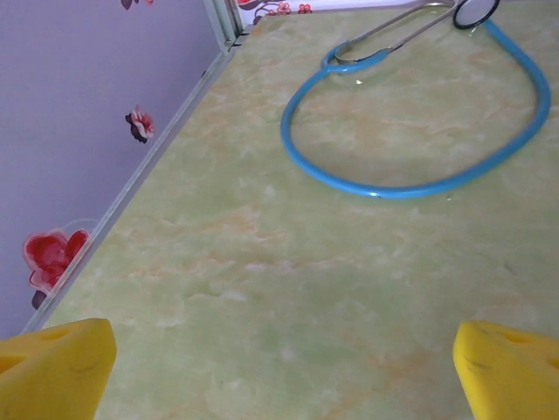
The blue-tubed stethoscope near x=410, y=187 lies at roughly 25.3 centimetres from the camera.
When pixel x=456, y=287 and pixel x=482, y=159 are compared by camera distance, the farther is pixel x=482, y=159.
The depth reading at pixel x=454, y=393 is 17.8 centimetres.
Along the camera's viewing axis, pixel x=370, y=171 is 28.1 centimetres out.
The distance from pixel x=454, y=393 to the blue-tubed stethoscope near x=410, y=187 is 13.5 centimetres.
